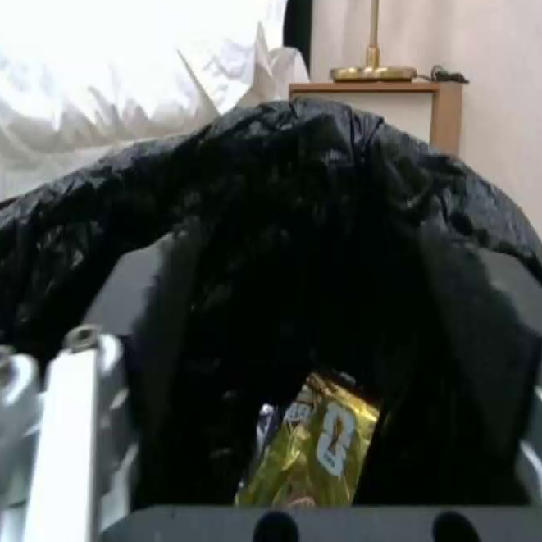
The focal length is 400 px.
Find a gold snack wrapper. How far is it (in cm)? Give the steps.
Location: (314, 457)
Endpoints: (274, 436), (356, 485)
Size in pixels = sqrt((356 - 274)**2 + (485 - 436)**2) = 96 px
True size ~ 5.7 cm
Distance from the camera = focal length * true size / size in pixels = 400 * 5.7 / 96 = 23.8 cm
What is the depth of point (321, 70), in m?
1.390
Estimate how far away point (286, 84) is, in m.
1.207
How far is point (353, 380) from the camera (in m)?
0.248
